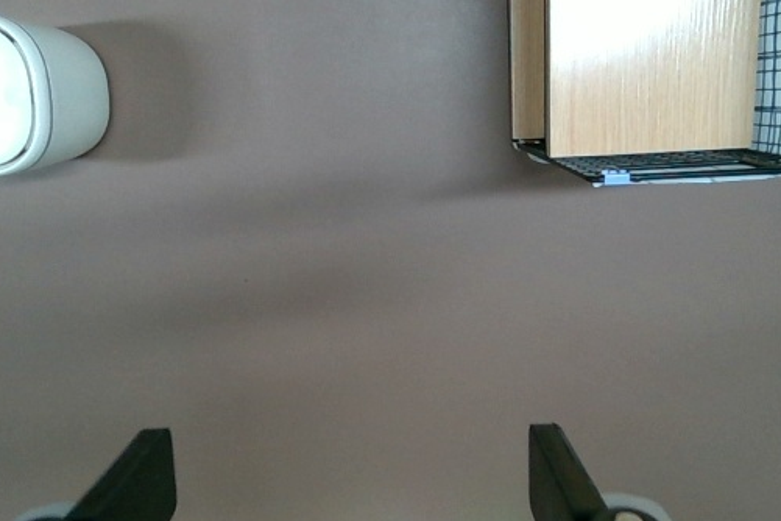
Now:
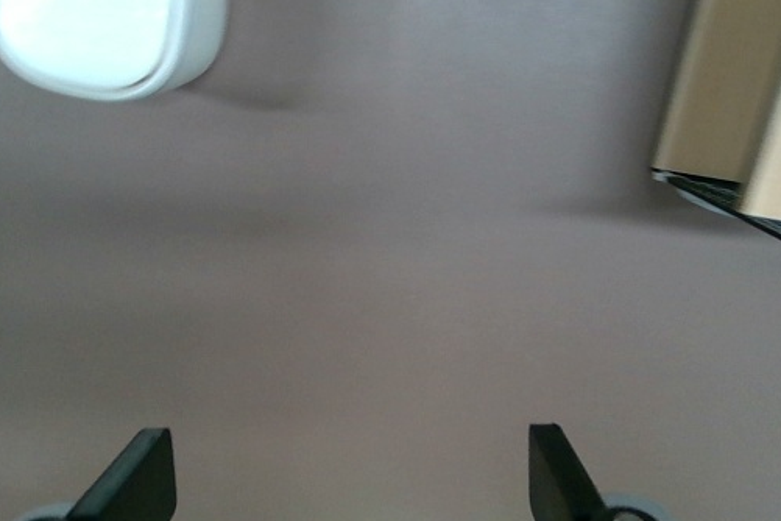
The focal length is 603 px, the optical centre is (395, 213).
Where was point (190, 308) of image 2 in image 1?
[137, 350]
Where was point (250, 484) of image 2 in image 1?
[227, 507]
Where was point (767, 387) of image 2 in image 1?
[686, 323]
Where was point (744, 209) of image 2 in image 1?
[550, 155]
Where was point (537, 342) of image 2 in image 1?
[454, 322]
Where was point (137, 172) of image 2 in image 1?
[66, 238]
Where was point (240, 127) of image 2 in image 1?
[144, 181]
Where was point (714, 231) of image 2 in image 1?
[589, 185]
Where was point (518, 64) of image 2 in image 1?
[368, 75]
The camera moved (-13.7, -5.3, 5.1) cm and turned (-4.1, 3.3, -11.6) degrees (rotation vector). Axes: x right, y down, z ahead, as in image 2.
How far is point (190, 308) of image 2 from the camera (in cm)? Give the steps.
Same point in image 1: (137, 350)
Lens distortion: small
With the camera's turn undone = (137, 350) rotated by (4.1, -3.3, 11.6) degrees = (79, 250)
Parallax in x = 79 − 190 = -111 px
Pixels from centre = 79 − 395 = -316 px
Depth = (focal length × move right − pixels from centre × move ahead) / parallax = (603 × (-13.7) − (-316) × 5.1) / (-111) = (-8261.1 − (-1611.6)) / (-111) = -6649.5 / (-111) = 59.9 cm
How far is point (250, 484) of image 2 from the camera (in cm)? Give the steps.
Same point in image 1: (227, 507)
Lens distortion: small
With the camera's turn undone = (227, 507) rotated by (4.1, -3.3, 11.6) degrees = (143, 419)
Parallax in x = 143 − 250 = -107 px
Pixels from centre = 143 − 395 = -252 px
Depth = (focal length × move right − pixels from centre × move ahead) / parallax = (603 × (-13.7) − (-252) × 5.1) / (-107) = (-8261.1 − (-1285.2)) / (-107) = -6975.9 / (-107) = 65.2 cm
